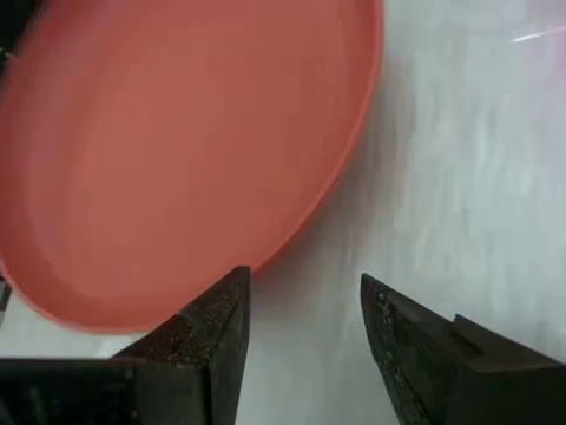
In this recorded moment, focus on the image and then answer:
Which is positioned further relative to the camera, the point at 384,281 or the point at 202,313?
the point at 384,281

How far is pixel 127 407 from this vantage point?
0.116 ft

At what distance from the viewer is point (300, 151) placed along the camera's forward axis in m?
0.15

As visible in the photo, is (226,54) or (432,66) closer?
(432,66)

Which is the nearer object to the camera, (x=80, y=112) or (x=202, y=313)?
(x=202, y=313)

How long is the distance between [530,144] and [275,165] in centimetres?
8.6

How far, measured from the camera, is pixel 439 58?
14.0 cm

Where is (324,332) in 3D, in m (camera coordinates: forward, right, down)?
(0.129, 0.014, 0.040)

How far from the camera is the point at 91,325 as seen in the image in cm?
15.4

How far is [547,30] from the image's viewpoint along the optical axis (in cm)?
12.4

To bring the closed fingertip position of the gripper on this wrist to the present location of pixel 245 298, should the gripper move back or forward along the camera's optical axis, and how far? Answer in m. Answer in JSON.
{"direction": "back", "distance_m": 0.019}

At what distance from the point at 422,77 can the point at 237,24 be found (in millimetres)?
98

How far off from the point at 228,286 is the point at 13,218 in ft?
0.60

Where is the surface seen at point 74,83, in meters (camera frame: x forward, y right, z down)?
(0.241, -0.137, -0.085)

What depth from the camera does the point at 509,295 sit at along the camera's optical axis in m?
0.11

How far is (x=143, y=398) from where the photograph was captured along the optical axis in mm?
37

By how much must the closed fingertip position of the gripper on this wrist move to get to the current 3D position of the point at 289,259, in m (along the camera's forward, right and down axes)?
(0.035, -0.003, -0.001)

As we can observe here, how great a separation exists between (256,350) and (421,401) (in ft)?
0.25

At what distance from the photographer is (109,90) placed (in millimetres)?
230

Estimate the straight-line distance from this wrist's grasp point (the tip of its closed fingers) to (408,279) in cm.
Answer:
3.6

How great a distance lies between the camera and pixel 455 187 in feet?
0.40

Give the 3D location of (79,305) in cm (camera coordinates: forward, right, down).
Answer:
(17.0, -9.4, 4.3)

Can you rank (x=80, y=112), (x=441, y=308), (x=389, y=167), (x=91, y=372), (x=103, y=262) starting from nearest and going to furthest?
(x=91, y=372) < (x=441, y=308) < (x=389, y=167) < (x=103, y=262) < (x=80, y=112)

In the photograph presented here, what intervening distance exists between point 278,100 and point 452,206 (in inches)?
3.27

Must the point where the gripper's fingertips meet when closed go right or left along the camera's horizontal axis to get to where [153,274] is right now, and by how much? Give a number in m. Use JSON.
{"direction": "left", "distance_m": 0.063}

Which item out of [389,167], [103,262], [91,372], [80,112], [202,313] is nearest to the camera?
[91,372]

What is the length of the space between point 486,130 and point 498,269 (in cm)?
4.4
